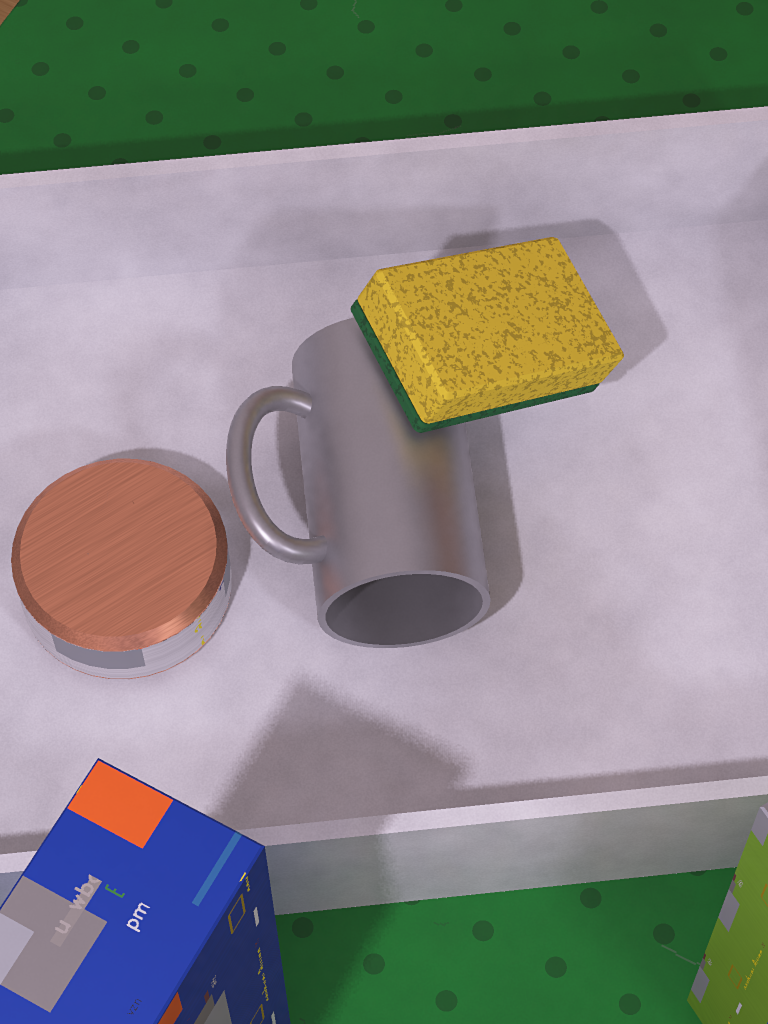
* **sensor-to-mug at (369, 500) distance:** 883 mm
* **the sponge at (485, 332) camera range:** 900 mm
* **viewer distance to the can at (122, 568):** 905 mm
* **depth at the surface at (190, 686):** 919 mm
